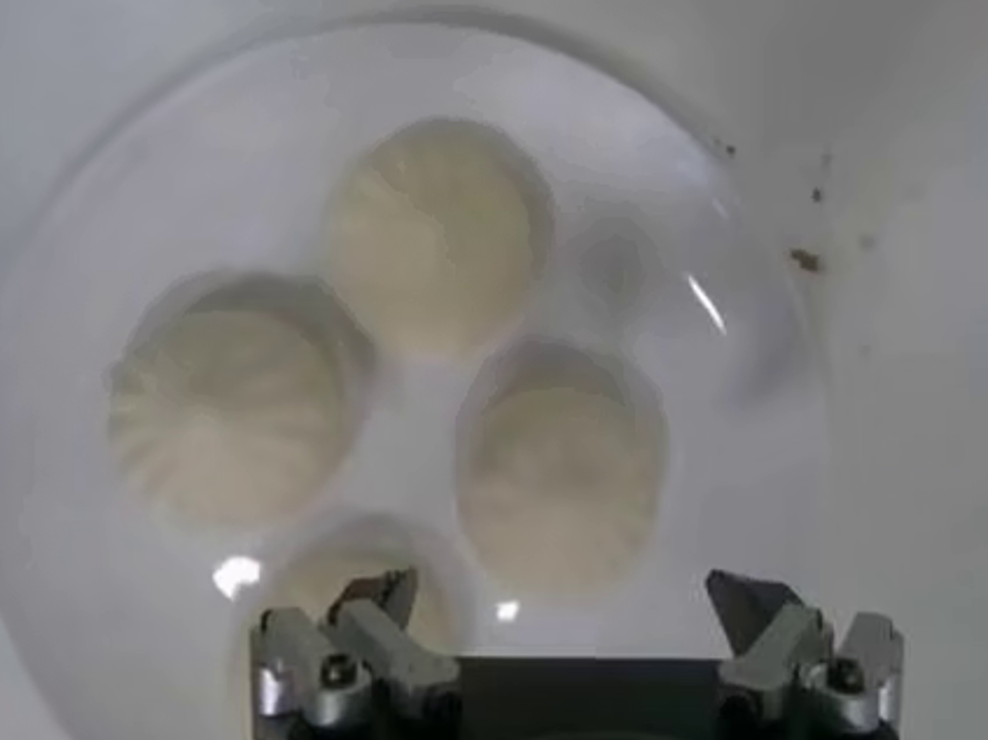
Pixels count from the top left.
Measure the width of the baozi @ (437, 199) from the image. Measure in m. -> 0.090 m
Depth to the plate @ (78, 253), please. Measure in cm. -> 26.6 cm
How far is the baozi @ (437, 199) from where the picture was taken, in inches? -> 11.7 in
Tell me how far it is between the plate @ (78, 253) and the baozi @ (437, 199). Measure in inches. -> 5.1 in
